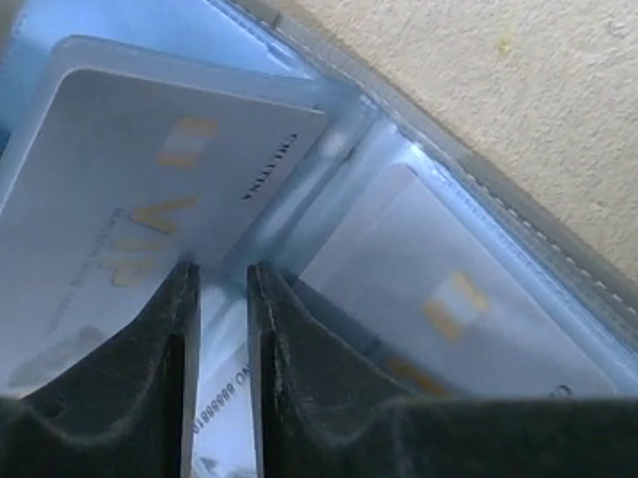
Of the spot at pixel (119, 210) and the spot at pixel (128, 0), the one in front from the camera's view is the spot at pixel (119, 210).
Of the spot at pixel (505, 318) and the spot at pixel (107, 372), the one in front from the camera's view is the spot at pixel (107, 372).
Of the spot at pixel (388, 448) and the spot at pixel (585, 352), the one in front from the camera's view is the spot at pixel (388, 448).
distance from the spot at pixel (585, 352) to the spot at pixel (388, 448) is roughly ninety-three millimetres
